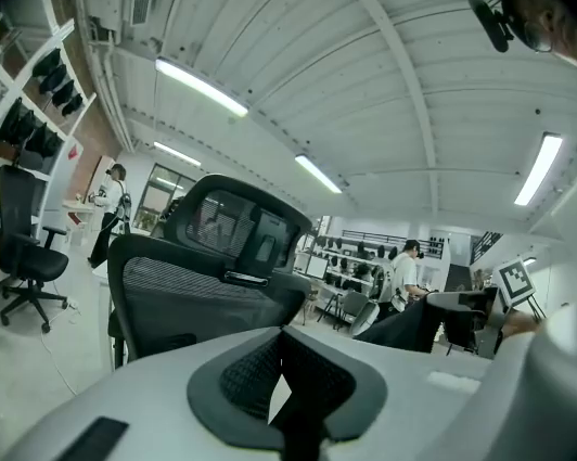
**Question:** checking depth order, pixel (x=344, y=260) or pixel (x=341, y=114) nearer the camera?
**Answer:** pixel (x=341, y=114)

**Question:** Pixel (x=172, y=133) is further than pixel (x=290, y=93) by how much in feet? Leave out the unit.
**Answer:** 4.2

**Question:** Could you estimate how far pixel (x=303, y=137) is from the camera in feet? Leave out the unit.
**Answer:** 8.3

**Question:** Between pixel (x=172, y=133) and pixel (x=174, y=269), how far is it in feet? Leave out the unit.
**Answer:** 14.3

